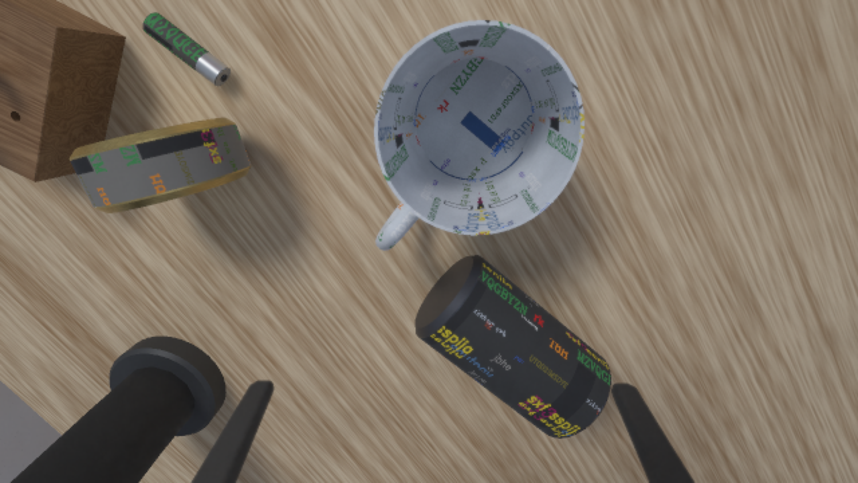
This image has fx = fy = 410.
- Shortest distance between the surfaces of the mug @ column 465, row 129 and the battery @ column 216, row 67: 11.7 centimetres
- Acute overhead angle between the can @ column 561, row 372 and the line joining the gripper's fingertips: 41°
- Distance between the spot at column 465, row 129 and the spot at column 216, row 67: 15.7 centimetres
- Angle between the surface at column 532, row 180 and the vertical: 5°
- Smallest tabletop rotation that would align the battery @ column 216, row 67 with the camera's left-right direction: 38°
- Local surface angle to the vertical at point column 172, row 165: 52°
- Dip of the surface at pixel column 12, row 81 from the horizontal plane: 0°
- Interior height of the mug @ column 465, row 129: 8.4 centimetres
